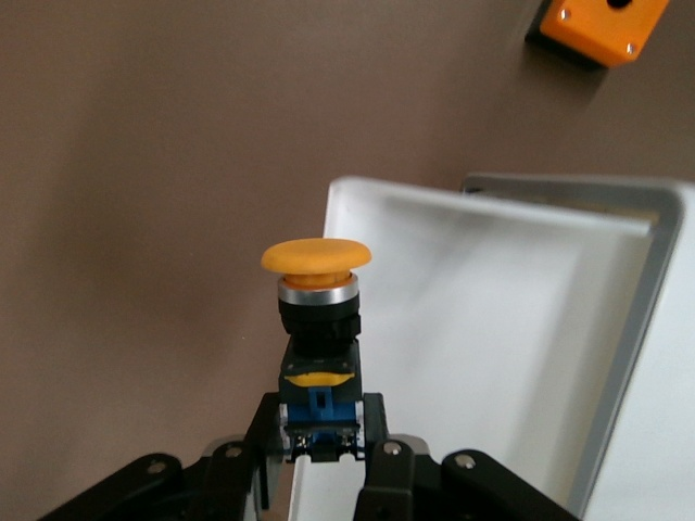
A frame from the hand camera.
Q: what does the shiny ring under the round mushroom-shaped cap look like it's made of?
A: it looks like it's made of metal.
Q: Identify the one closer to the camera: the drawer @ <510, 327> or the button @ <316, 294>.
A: the button
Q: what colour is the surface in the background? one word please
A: brown
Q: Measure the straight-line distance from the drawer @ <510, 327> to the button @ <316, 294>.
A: 13.3 cm
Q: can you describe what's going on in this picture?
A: a black gripper is holding a push button with an orange mushroom-shaped cap above a plain brown surface. behind it there's a white, tray-like container with a grey edge, and part of an orange and black box shows in the top right corner.
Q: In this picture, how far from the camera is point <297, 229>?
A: 44.8 cm
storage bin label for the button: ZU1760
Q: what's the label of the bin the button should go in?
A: bin ZU1760
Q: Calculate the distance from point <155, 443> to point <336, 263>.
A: 49.7 cm
